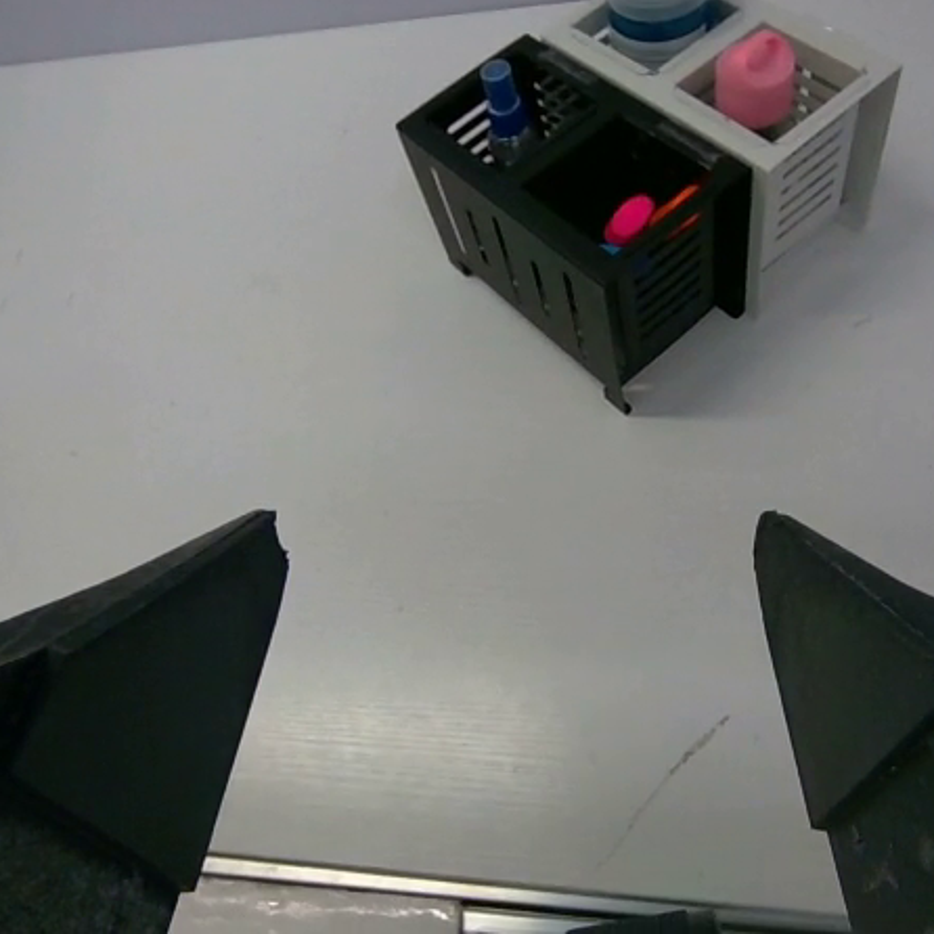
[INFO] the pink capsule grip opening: 43 mm.
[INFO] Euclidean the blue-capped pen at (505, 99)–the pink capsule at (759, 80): 142 mm.
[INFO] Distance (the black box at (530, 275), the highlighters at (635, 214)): 79 mm.
